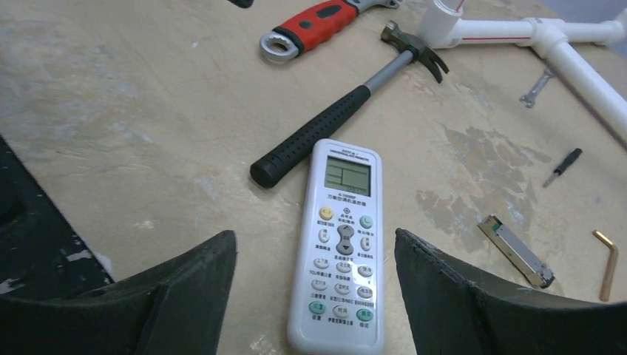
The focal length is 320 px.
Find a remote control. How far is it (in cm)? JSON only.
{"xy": [336, 325], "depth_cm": 15.8}
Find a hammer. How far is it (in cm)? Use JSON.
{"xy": [270, 168], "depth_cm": 20.2}
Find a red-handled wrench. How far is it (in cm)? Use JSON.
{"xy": [310, 29], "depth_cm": 29.2}
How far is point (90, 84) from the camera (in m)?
0.219
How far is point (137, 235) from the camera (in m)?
0.176
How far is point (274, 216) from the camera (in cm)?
20.4
